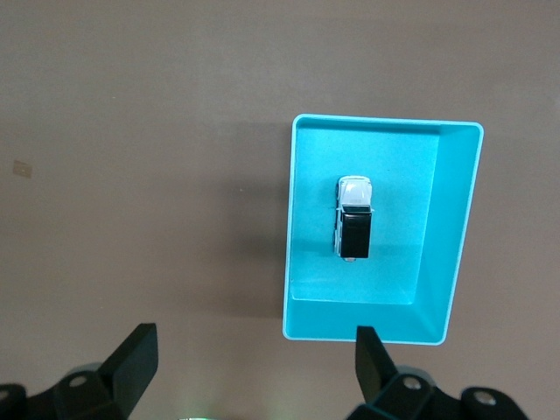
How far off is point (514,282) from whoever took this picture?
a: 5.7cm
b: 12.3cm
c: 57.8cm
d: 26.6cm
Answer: c
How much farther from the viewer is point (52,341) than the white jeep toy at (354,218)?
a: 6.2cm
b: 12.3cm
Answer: b
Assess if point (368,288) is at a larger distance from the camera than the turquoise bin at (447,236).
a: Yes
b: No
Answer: a
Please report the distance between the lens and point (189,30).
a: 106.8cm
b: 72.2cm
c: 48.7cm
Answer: c
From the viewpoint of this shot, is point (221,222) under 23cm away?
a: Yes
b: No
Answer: b
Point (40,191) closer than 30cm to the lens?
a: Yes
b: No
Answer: b
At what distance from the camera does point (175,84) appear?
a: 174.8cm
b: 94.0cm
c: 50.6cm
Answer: c
